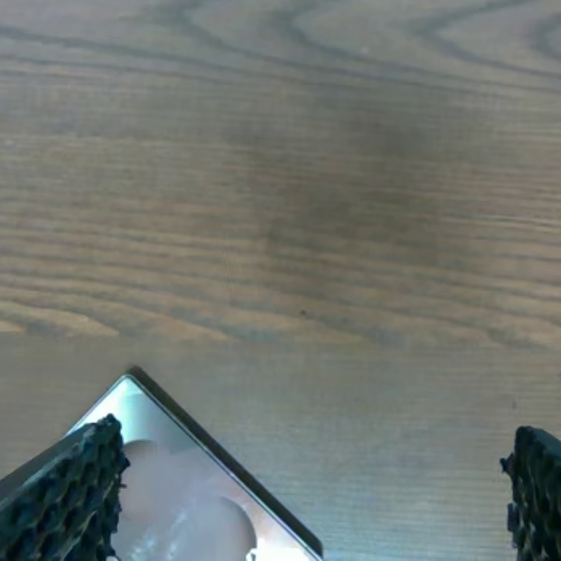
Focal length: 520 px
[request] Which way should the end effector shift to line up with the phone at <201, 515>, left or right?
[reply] left
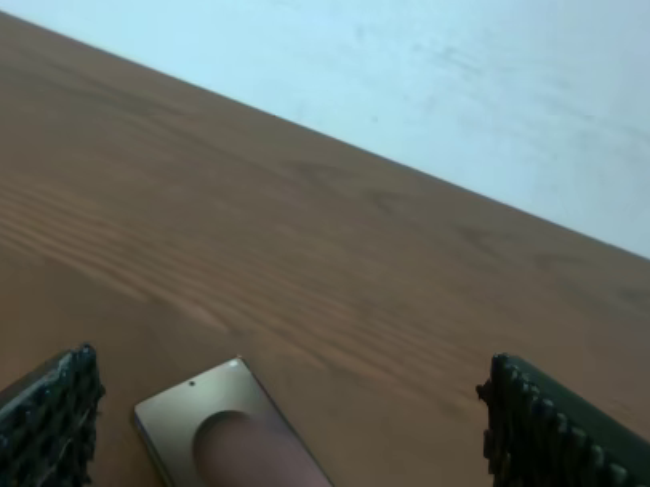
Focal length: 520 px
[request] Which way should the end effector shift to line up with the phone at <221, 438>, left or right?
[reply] left
